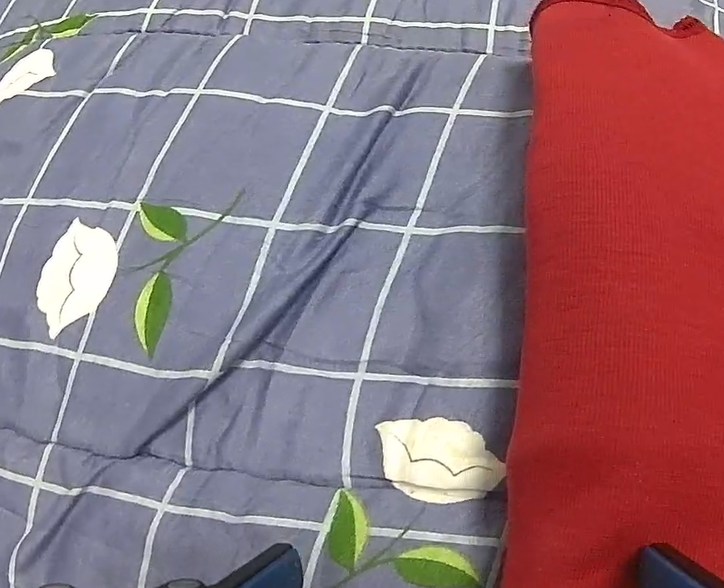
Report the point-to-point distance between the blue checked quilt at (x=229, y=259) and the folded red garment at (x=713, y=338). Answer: roughly 18.6 cm
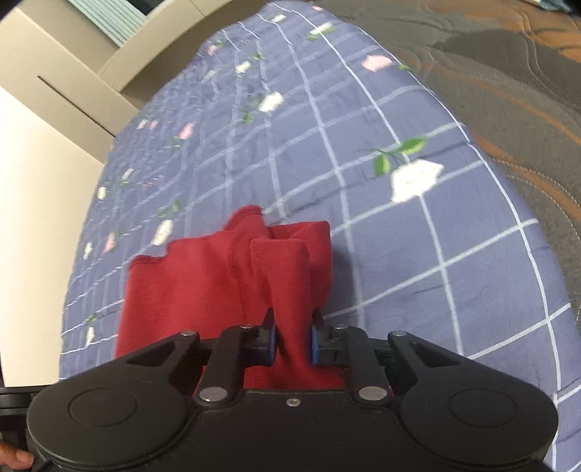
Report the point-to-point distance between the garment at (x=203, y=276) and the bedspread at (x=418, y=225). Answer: roughly 16.7 cm
